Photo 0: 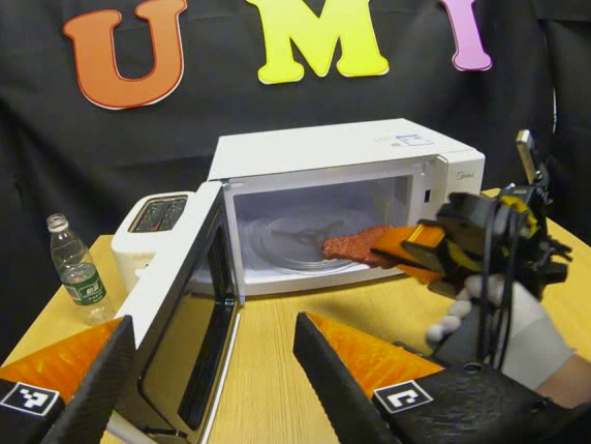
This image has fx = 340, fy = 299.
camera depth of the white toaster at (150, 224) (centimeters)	46.8
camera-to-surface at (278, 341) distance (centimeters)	45.5
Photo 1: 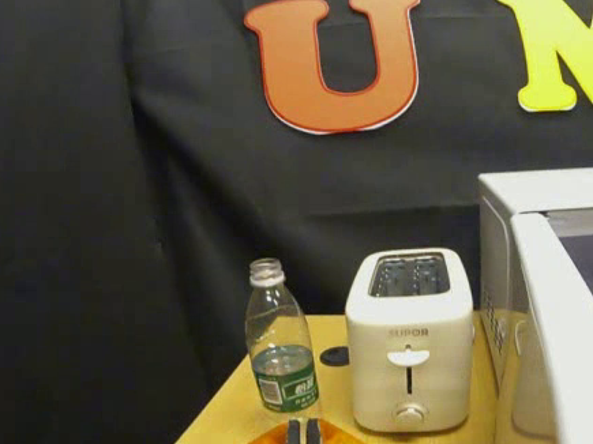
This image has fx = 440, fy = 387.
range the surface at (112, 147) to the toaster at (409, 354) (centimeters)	60.0
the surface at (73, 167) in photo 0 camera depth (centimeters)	65.5
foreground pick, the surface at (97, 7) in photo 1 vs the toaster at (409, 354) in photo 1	toaster at (409, 354) in photo 1
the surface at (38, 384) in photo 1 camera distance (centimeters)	58.7
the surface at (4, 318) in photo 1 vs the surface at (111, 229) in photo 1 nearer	surface at (4, 318) in photo 1
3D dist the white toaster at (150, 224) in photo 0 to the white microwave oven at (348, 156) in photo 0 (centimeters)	31.5
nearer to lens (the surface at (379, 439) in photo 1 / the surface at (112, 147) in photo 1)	surface at (379, 439) in photo 1
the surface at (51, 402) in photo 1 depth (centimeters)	59.9
